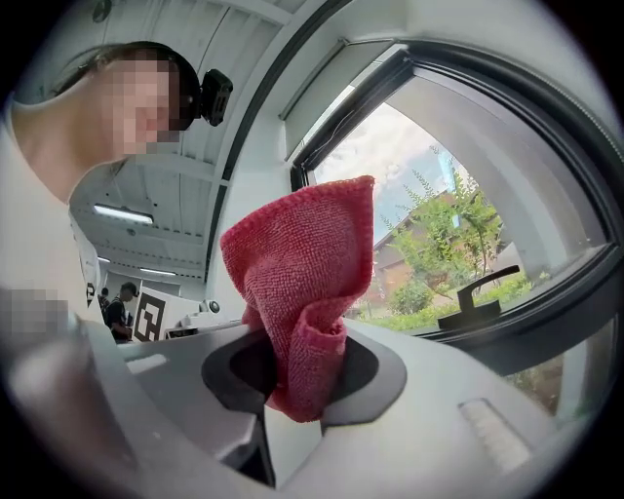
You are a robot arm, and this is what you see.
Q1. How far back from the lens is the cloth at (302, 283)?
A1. Relative to the camera, the cloth at (302, 283) sits at a depth of 2.7 in.

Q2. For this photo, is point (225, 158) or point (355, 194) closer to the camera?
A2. Checking point (225, 158) against point (355, 194), the one with less depth is point (355, 194).

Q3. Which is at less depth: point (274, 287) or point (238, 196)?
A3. Of point (238, 196) and point (274, 287), the one nearer the lens is point (274, 287).

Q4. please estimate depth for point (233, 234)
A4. The photo places point (233, 234) at a depth of 2.9 in.

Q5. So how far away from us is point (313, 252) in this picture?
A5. The z-distance from the camera to point (313, 252) is 2.7 in.

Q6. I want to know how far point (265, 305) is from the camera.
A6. Judging by eye, point (265, 305) is 2.7 in from the camera.

